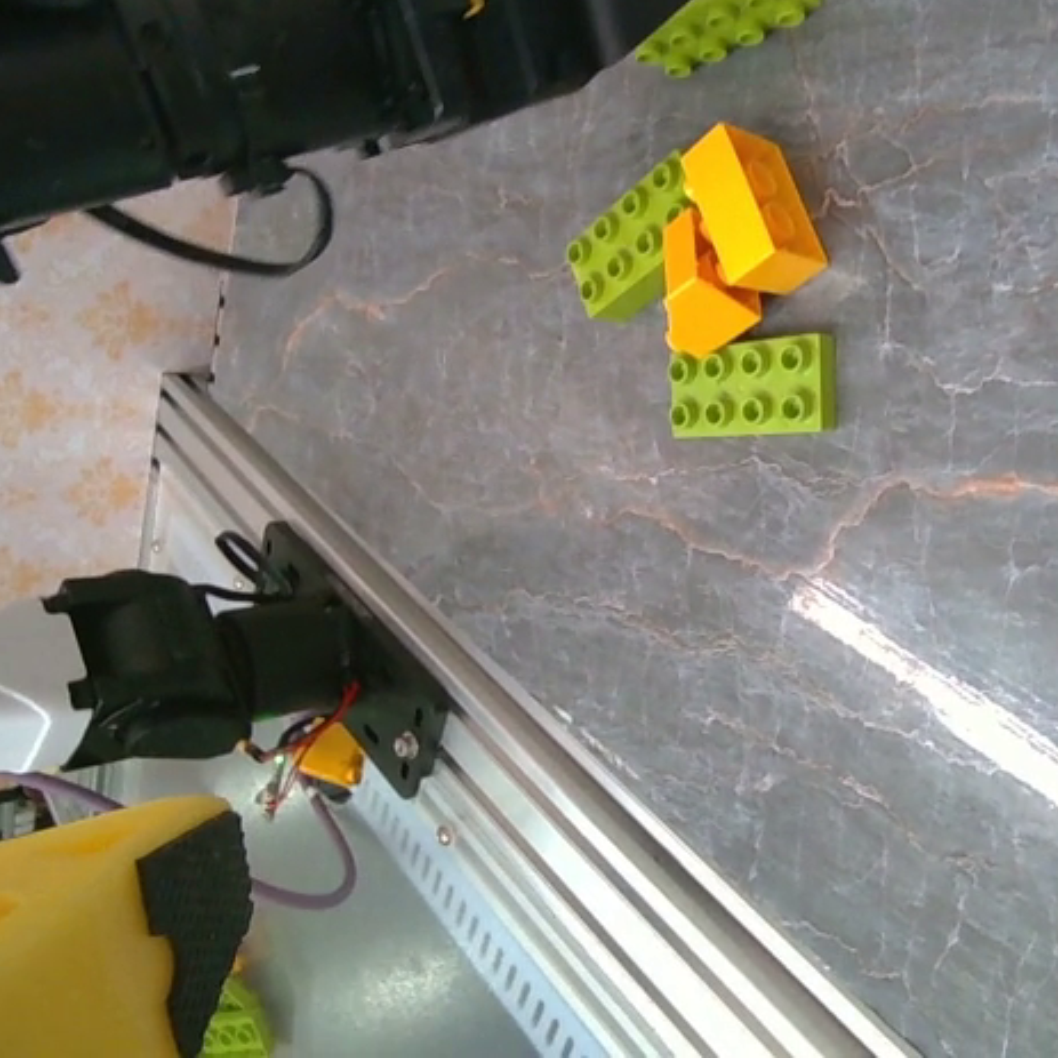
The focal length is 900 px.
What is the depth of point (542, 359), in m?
0.389
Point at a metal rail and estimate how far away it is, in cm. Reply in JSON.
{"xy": [513, 748], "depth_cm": 42.2}
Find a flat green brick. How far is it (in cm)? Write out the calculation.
Position in the image: (755, 385)
Edge pixels: (750, 341), (754, 435)
Apparent span = sqrt((754 - 750)^2 + (435 - 341)^2) = 94 px
True span: about 3.1 cm
Depth = focal length * true span / apparent span = 900 * 3.1 / 94 = 29.7 cm
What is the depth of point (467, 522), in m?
0.434
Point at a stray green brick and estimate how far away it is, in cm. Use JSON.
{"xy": [734, 5], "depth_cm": 28.3}
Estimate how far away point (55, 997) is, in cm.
6.6
